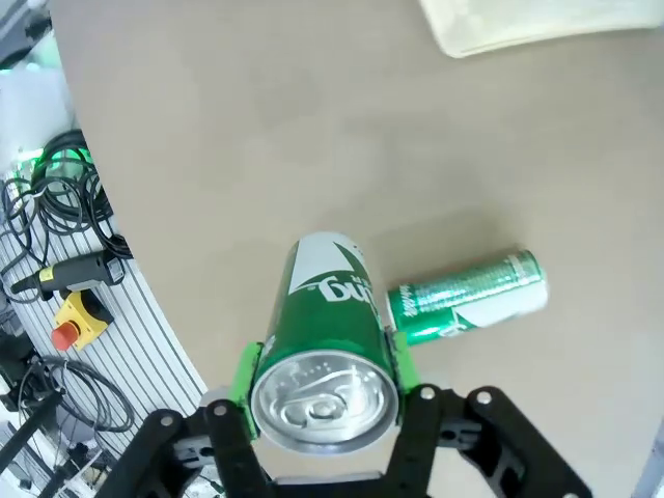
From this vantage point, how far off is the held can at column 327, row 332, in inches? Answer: 5.0 in
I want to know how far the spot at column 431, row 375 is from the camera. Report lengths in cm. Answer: 35.6 cm
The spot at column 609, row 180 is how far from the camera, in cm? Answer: 27.2 cm
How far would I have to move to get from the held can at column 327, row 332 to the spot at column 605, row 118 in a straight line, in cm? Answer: 31.5 cm
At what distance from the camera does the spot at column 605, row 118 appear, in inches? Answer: 10.0 in
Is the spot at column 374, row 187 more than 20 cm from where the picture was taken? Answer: yes
